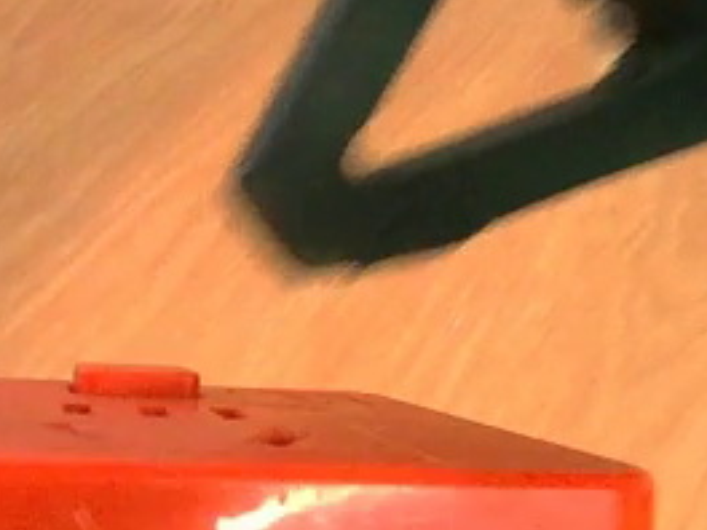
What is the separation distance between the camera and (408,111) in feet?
1.494

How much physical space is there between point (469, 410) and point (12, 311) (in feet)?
0.541

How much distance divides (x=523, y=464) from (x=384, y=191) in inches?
2.27

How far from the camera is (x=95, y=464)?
59 mm

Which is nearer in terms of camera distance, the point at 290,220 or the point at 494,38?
the point at 290,220

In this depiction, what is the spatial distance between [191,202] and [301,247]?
11.69 inches

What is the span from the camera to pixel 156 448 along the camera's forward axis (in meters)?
0.066

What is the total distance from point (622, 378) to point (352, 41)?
0.942 feet

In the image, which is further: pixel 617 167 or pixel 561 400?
pixel 561 400

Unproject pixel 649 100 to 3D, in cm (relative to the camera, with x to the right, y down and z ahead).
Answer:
(3.5, -2.0, 13.7)

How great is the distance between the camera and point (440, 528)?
64mm

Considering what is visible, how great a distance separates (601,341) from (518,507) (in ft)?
1.106

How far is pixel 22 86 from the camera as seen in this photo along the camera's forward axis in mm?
439

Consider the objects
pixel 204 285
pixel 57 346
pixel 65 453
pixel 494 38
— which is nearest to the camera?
pixel 65 453

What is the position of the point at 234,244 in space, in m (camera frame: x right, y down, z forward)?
(-0.046, -0.008, 0.399)

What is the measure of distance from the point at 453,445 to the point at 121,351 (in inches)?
11.83

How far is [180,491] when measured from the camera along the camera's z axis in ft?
0.196

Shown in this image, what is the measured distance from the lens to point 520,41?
491 millimetres

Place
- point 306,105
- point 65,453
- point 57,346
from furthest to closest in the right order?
point 57,346, point 306,105, point 65,453

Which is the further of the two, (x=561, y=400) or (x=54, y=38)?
(x=54, y=38)

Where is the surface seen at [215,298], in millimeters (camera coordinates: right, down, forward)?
(-51, 12, 382)

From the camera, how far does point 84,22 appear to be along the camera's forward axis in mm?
470

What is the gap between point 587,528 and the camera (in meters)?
0.066
